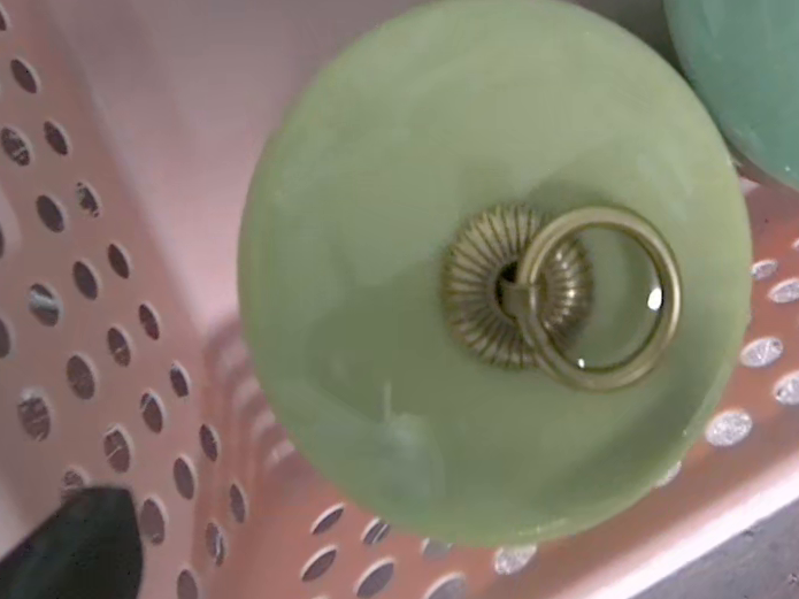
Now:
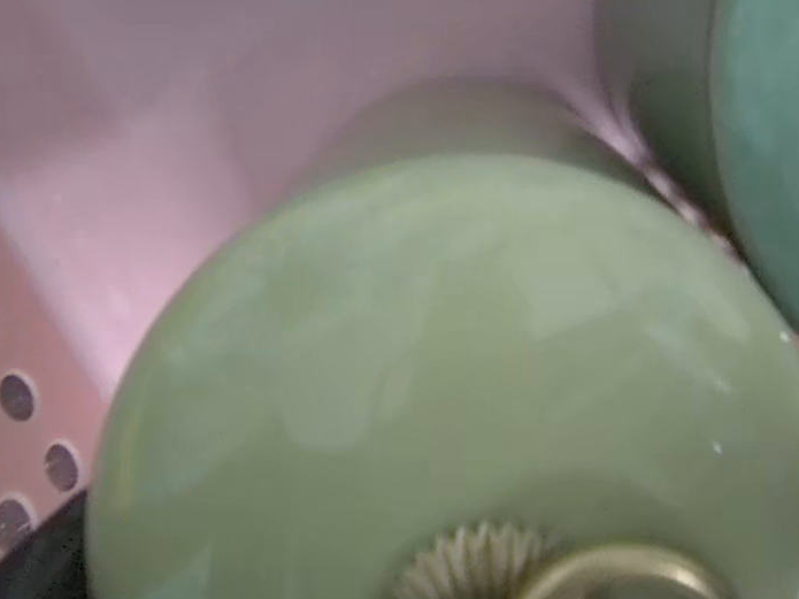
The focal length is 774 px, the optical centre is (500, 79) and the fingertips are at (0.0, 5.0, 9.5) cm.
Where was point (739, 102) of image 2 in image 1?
out of view
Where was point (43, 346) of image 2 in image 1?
[133, 232]
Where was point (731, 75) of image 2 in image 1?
out of view
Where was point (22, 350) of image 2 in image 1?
[120, 229]
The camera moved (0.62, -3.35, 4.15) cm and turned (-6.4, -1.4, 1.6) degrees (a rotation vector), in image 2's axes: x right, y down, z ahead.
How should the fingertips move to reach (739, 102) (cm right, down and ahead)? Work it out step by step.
Same point in image 1: out of view, so can't triangulate
Depth by eye ~ 7.8 cm
Right of the camera = (x - centre x) * depth / focal length = (739 - 500) * 7.8 / 774 = 2.4 cm
Down from the camera = (y - centre y) * depth / focal length = (102 - 79) * 7.8 / 774 = 0.2 cm
Offset = (right, down, depth) - fingertips = (2.4, 0.2, 7.8) - (0.0, 5.0, 9.5) = (2.4, -4.8, -1.7) cm
Is that point where the fingertips would close? no
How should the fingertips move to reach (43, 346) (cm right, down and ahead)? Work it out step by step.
Same point in image 1: (133, 232)
Lens distortion: small
Without the rotation = (133, 232) rotated by (6.4, 1.4, -1.6) degrees = (165, 152)
Parallax in y = 152 - 346 = -194 px
Pixels from centre = 152 - 79 = 73 px
Depth = (focal length * move down - pixels from centre * move ahead) / parallax = (774 * (-3.35) - 73 * 4.15) / (-194) = (-2592.9 - 302.95) / (-194) = -2895.85 / (-194) = 14.9 cm
Right of the camera ~ -8.8 cm
Down from the camera ~ 4.8 cm
Offset = (right, down, depth) - fingertips = (-8.8, 4.8, 14.9) - (0.0, 5.0, 9.5) = (-8.8, -0.2, 5.4) cm
Is that point where the fingertips would close? no
